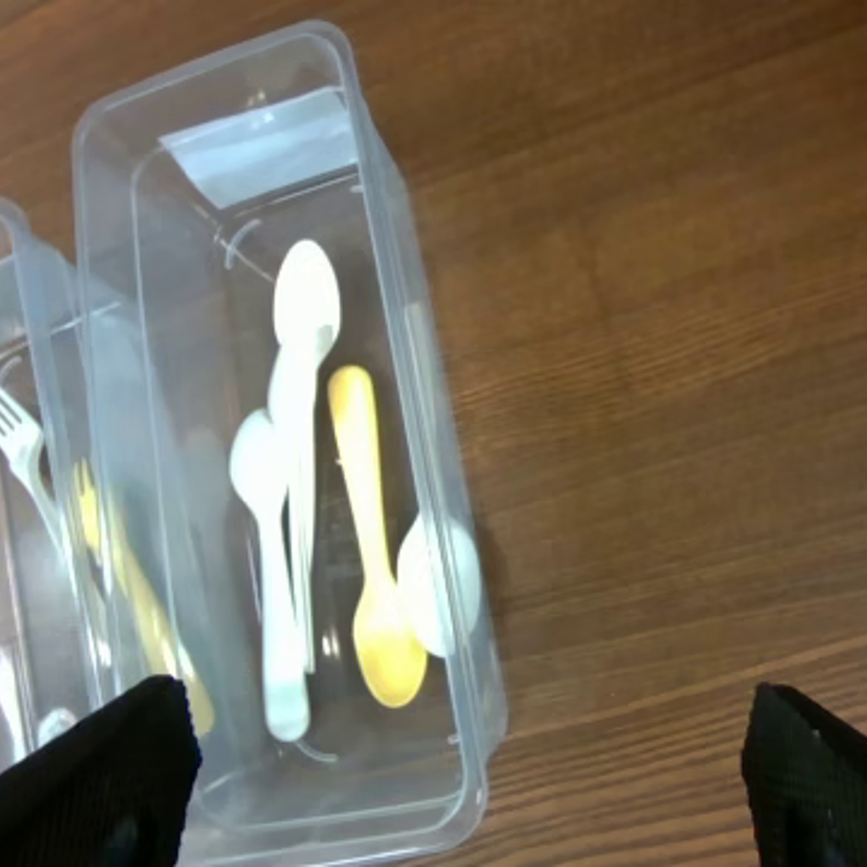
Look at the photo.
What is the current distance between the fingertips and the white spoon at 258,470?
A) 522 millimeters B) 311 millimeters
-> B
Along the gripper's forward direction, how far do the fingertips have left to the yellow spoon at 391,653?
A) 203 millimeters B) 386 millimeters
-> A
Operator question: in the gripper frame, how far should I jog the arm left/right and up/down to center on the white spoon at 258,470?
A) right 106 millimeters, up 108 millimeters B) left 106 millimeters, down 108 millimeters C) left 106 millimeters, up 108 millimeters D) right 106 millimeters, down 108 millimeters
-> B
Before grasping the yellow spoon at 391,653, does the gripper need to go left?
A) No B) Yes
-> B
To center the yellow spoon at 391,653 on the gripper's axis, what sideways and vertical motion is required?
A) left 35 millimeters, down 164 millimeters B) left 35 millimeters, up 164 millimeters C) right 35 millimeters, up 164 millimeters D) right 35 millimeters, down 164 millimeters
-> A
